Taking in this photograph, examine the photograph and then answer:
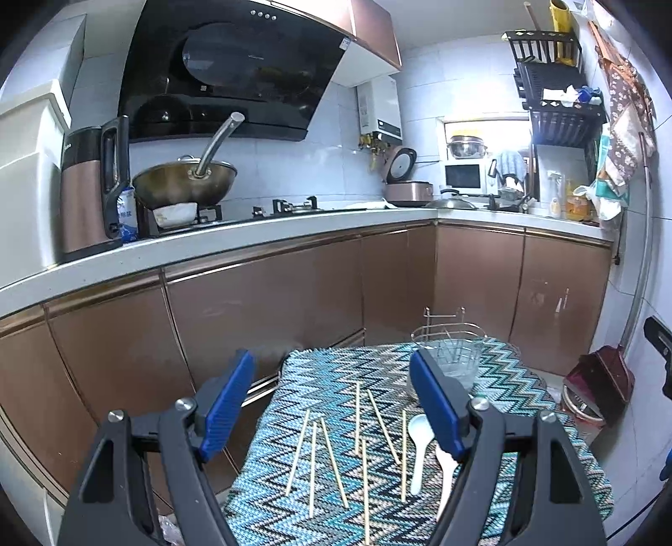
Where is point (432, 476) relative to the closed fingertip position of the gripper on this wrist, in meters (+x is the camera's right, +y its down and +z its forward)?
(0.148, 0.252, 0.150)

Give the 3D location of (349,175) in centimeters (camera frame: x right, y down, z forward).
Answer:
(10.1, -66.2, 149.7)

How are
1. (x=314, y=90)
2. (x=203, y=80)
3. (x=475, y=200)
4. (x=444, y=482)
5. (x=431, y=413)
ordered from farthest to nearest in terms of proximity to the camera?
(x=475, y=200) > (x=314, y=90) > (x=203, y=80) > (x=444, y=482) > (x=431, y=413)

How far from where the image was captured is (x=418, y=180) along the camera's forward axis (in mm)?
1709

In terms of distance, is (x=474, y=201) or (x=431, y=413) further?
(x=474, y=201)

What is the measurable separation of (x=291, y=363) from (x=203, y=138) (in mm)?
949

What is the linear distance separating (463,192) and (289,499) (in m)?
1.780

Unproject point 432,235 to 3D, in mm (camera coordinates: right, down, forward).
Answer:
(484, -230, 1170)

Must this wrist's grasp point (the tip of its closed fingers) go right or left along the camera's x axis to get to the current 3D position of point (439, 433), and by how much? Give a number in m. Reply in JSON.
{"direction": "right", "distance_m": 0.041}

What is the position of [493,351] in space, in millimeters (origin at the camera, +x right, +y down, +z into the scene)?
(419, 179, 563)

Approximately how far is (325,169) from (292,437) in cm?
133.4

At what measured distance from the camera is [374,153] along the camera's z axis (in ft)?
5.203

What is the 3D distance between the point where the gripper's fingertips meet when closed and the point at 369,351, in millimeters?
534

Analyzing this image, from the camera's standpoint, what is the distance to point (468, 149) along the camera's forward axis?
1377 millimetres

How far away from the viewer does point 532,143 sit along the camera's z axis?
1.024 m

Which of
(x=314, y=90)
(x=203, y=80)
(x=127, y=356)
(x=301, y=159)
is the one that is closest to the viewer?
(x=127, y=356)

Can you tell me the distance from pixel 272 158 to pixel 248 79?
45.5 cm

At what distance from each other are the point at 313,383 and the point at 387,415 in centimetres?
18.4

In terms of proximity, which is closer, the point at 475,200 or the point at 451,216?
the point at 451,216

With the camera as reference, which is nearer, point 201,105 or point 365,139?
point 201,105

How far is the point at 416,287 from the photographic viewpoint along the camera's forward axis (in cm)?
111.4

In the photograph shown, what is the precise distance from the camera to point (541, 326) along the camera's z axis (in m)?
0.895

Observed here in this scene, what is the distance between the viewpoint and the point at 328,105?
1.282 m

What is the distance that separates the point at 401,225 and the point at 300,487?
2.914 ft

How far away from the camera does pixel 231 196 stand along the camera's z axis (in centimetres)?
101.8

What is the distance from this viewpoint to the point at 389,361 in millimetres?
591

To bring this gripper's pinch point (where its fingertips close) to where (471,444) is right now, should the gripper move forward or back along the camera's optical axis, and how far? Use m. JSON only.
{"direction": "back", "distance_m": 0.067}
